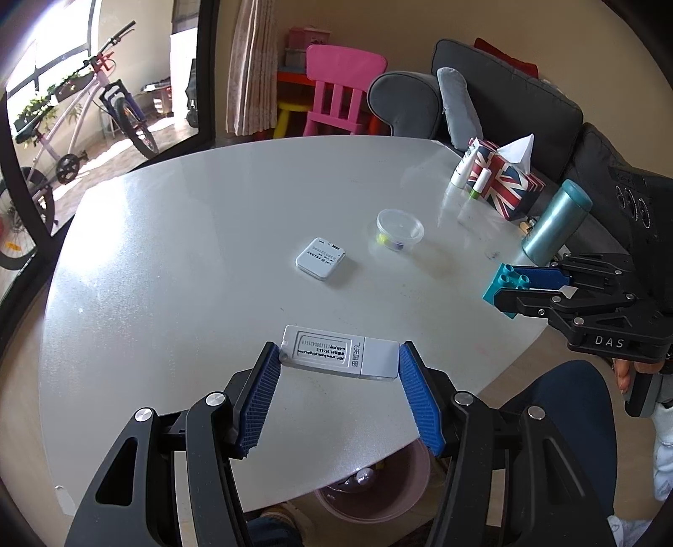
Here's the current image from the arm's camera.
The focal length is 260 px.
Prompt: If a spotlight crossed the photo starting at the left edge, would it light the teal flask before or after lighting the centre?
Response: after

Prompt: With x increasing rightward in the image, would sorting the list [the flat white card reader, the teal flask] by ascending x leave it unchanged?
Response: yes

